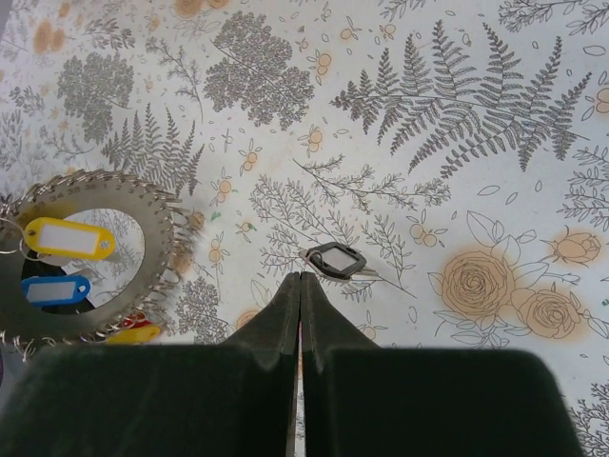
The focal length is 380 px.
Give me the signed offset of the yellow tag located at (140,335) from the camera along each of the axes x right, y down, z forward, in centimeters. [-14.5, 9.1, 32.9]
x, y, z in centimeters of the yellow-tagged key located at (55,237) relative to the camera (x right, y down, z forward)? [-15.0, 0.3, 22.3]
